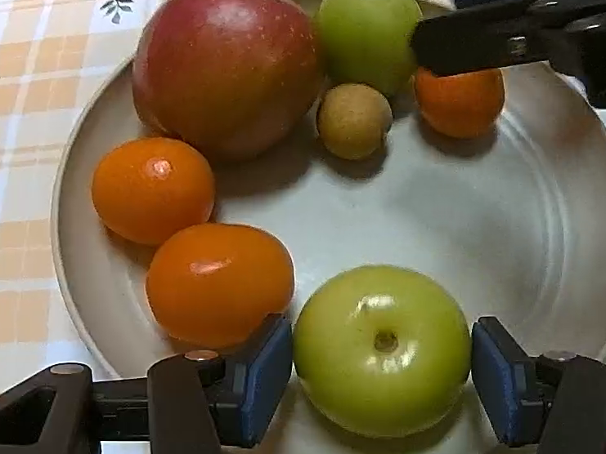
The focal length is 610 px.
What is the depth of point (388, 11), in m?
0.218
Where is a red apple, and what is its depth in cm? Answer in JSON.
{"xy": [226, 64], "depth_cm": 18.3}
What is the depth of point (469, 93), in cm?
21.9
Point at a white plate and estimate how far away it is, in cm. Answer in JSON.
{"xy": [521, 223], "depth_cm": 22.0}
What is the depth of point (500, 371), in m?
0.115
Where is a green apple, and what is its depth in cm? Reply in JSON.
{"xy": [380, 340], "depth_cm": 14.3}
